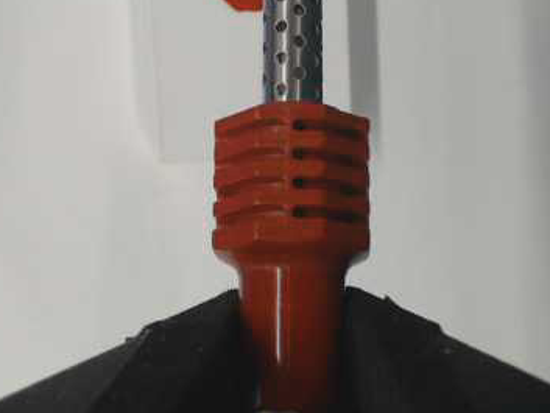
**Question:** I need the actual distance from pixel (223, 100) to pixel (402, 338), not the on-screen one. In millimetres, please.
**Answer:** 186

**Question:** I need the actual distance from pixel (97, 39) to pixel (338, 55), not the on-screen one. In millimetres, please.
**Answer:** 71

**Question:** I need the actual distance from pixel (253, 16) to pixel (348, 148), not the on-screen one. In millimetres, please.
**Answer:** 152

